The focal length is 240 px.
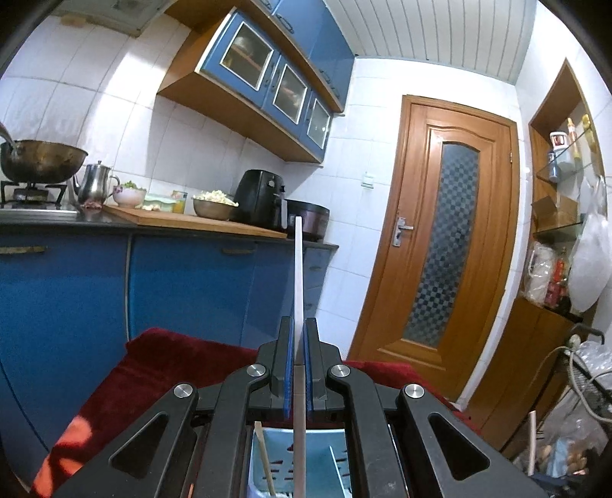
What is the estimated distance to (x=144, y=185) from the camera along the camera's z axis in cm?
81.3

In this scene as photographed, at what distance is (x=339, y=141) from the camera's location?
1471mm

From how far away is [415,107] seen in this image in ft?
3.980

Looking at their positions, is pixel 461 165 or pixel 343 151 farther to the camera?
pixel 343 151

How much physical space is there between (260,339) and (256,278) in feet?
1.044

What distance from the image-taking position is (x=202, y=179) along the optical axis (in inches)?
42.59

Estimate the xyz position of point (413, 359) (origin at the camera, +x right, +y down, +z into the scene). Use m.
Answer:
(0.713, 0.612, 1.288)

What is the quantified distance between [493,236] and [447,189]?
0.409m

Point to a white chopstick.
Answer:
[298,268]

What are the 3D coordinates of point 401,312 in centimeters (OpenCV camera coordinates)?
(61.9, 30.5, 133.4)

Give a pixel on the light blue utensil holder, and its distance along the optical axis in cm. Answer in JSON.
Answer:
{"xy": [325, 444], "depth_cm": 14.7}

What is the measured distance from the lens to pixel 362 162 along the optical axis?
1.411 m

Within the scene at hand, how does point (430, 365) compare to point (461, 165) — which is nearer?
point (461, 165)

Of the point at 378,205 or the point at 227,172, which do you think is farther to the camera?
the point at 378,205

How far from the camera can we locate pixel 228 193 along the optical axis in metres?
1.275

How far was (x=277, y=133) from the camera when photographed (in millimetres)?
1122

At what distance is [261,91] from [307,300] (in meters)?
1.134

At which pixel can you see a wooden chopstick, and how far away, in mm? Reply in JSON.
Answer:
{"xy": [264, 456], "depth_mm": 124}

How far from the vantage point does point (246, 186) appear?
109.5 cm

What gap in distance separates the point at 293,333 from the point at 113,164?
994 millimetres
